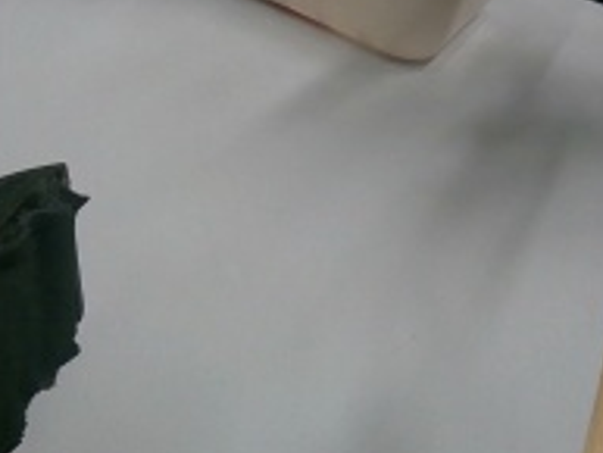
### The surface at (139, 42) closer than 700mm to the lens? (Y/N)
Y

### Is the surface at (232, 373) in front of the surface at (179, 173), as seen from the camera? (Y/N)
Y

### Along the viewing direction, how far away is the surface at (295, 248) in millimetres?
238mm

